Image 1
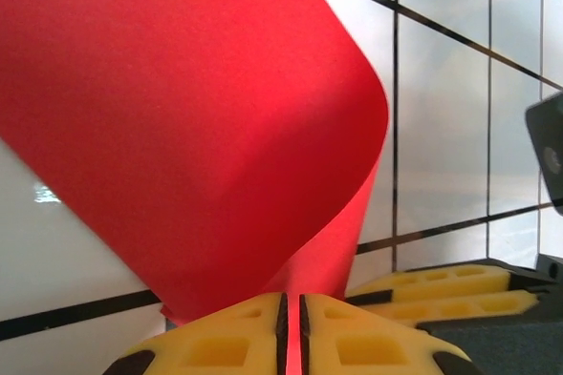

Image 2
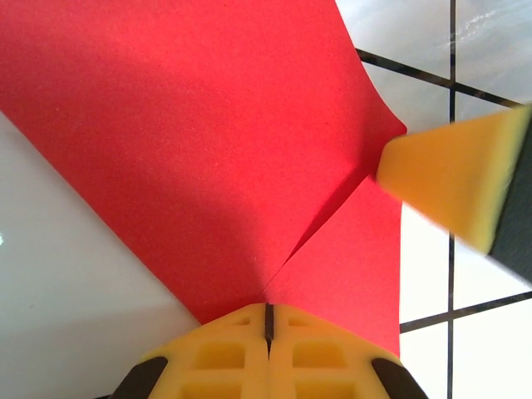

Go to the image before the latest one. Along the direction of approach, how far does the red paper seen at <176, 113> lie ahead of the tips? 2.3 centimeters.
